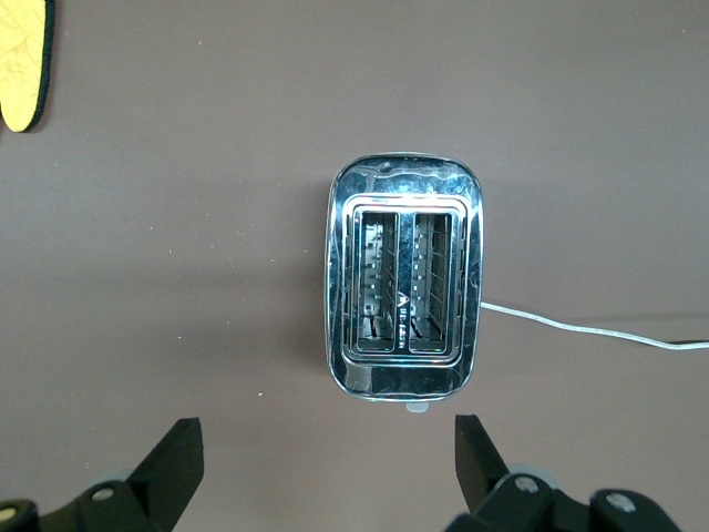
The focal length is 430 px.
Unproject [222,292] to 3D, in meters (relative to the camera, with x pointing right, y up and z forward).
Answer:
(-0.190, -0.034, 0.603)

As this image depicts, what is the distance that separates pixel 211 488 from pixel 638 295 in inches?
26.83

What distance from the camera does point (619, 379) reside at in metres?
0.614

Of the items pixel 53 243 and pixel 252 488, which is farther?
pixel 252 488

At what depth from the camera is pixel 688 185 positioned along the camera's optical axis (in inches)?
23.01

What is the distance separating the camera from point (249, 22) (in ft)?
1.859

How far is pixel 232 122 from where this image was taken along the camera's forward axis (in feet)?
1.903

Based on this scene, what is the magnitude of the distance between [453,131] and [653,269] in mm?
342

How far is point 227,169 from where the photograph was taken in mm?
586

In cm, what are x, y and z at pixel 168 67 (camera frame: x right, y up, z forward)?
(-25.4, 27.1, 57.3)

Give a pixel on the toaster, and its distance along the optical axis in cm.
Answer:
[404,294], 42.4 cm

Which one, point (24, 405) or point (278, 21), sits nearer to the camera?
point (278, 21)

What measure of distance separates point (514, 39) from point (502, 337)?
1.331 feet

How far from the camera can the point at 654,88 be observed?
572mm

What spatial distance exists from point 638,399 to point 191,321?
65.5cm

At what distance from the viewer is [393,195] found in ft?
1.337

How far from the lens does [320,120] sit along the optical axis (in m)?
0.579
